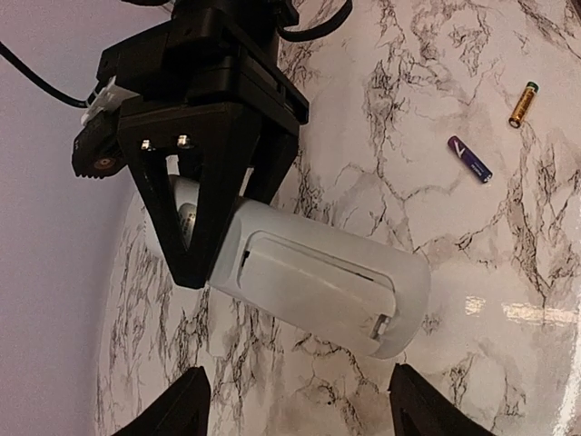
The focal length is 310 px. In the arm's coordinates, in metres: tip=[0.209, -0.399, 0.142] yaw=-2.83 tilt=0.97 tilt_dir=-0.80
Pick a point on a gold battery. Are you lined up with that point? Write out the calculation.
Gold battery: pixel (531, 90)
Spot straight below the gripper: (403, 359)
Gap right in the picture ≈ 0.145 m
Gap up in the picture ≈ 0.171 m
Picture right, in the arm's axes = (cos(yaw), sin(yaw)) = (cos(-2.83), sin(-2.83)) = (-0.952, -0.307)
Picture up, in the arm's axes = (-sin(yaw), cos(yaw)) = (0.307, -0.952)
Move = gap right × picture right + gap up × picture up = 0.145 × (-0.952, -0.307) + 0.171 × (0.307, -0.952) = (-0.086, -0.207) m
Goal = tip + move = (0.209, -0.399) + (-0.086, -0.207) = (0.123, -0.606) m
Distance to move = √((-0.086)² + (-0.207)²) = 0.224 m
Lined up (within 0.02 m)? 0.224 ≥ 0.02, so no
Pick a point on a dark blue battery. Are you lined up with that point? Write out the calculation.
Dark blue battery: pixel (458, 147)
Spot straight below the gripper: (403, 359)
Gap right in the picture ≈ 0.070 m
Gap up in the picture ≈ 0.141 m
Picture right, in the arm's axes = (cos(yaw), sin(yaw)) = (cos(-2.83), sin(-2.83)) = (-0.952, -0.307)
Picture up, in the arm's axes = (-sin(yaw), cos(yaw)) = (0.307, -0.952)
Move = gap right × picture right + gap up × picture up = 0.070 × (-0.952, -0.307) + 0.141 × (0.307, -0.952) = (-0.023, -0.156) m
Goal = tip + move = (0.209, -0.399) + (-0.023, -0.156) = (0.186, -0.555) m
Distance to move = √((-0.023)² + (-0.156)²) = 0.158 m
Lined up (within 0.02 m)? 0.158 ≥ 0.02, so no
